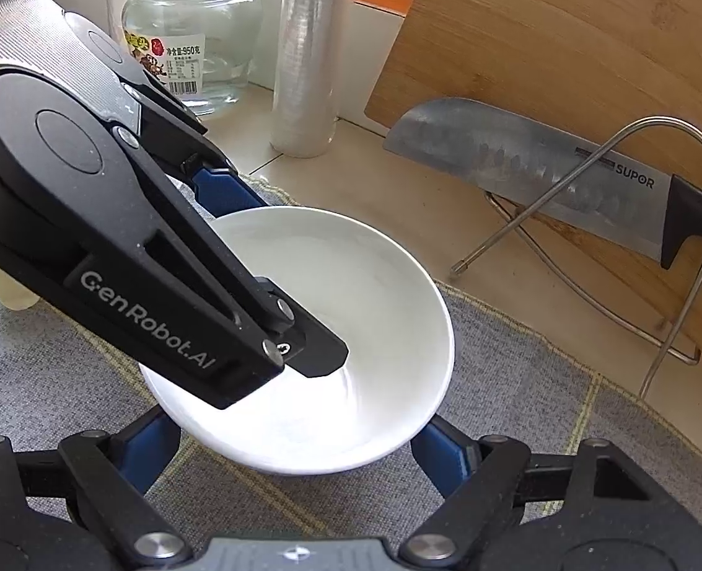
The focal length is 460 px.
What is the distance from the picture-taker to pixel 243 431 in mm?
130

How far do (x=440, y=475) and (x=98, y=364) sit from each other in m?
0.164

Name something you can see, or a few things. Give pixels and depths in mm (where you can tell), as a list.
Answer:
- bowl (374,314): 176 mm
- glass jar (188,41)

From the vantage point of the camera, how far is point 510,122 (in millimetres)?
234

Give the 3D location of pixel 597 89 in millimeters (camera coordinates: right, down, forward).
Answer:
(137, -106, 210)

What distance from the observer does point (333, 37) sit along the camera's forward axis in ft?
0.900

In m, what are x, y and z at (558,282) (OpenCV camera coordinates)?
(0.143, -0.003, 0.295)

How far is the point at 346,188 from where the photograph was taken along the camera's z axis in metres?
0.322

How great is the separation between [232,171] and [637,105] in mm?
211

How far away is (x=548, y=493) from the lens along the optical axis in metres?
0.092

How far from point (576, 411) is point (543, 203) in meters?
0.116

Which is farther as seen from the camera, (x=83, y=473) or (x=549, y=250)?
(x=549, y=250)

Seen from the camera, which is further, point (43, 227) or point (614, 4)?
point (614, 4)

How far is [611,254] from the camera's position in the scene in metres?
0.228

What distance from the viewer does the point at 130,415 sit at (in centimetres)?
18.4

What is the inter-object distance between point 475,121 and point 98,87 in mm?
201

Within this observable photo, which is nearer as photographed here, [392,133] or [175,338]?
[175,338]

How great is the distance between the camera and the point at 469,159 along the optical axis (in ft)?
0.839
